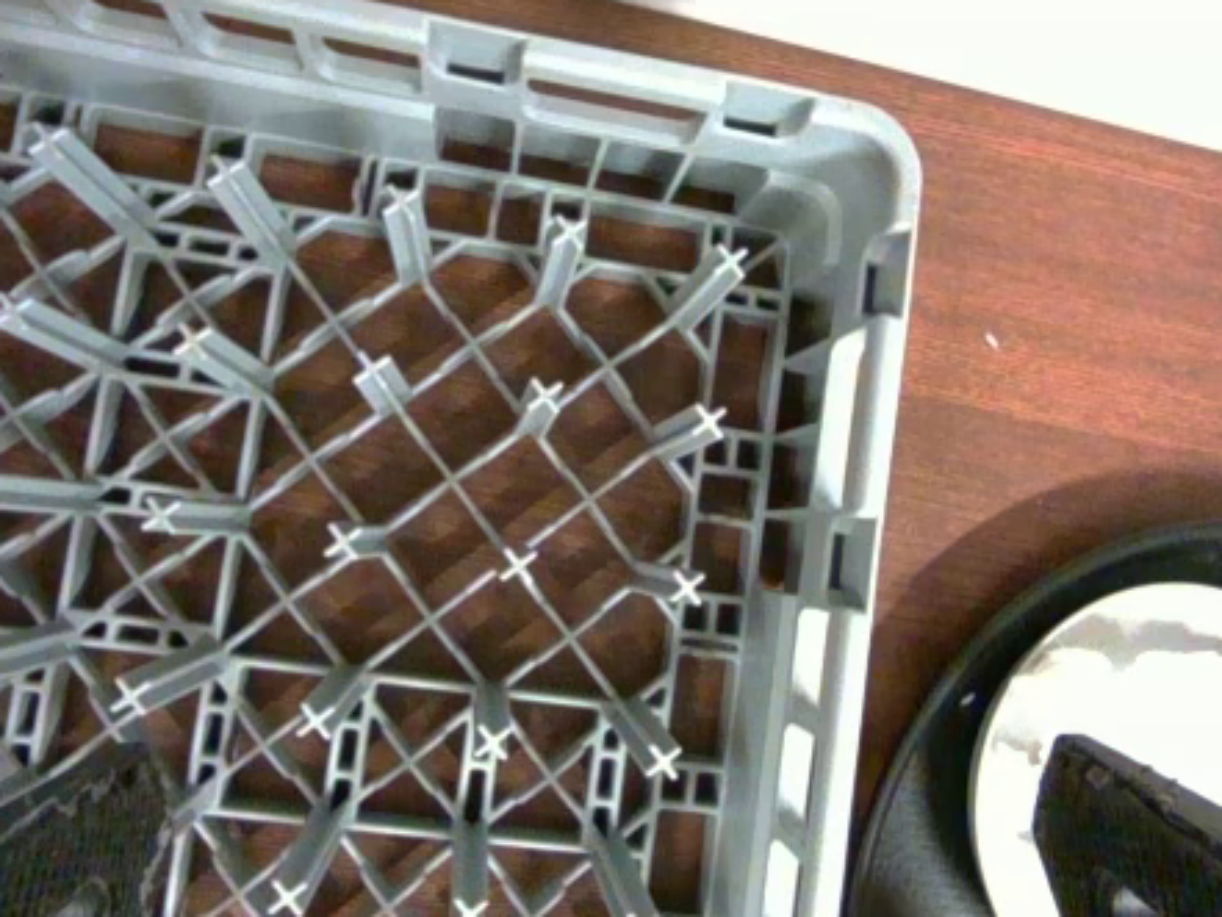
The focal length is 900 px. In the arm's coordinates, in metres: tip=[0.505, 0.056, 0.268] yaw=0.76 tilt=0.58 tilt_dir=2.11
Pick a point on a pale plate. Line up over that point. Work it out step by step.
Pale plate: at (1176, 671)
Spot straight below the gripper: (510, 623)
Offset right in the image ≈ 0.291 m
Offset up in the image ≈ -0.022 m
Image right, in the arm's axes = (cos(yaw), sin(yaw)) = (cos(0.76), sin(0.76)) = (0.725, 0.689)
Image up, in the arm's axes = (-sin(yaw), cos(yaw)) = (-0.689, 0.725)
Move = offset right × image right + offset up × image up = 0.291 × (0.725, 0.689) + (-0.022) × (-0.689, 0.725) = (0.226, 0.185) m
Goal = tip + move = (0.505, 0.056) + (0.226, 0.185) = (0.731, 0.241) m
Length of the move = √(0.226² + 0.185²) = 0.292 m
Lined up to begin with (within 0.02 m)? 0.292 ≥ 0.02, so no
